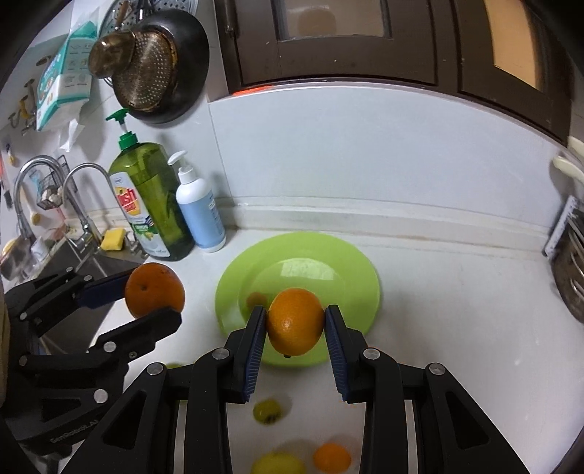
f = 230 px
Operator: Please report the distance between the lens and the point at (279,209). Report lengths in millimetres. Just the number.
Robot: 396
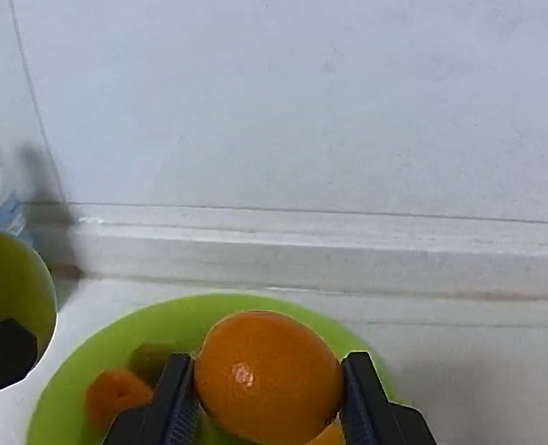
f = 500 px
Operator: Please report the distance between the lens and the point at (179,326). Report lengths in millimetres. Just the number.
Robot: 332
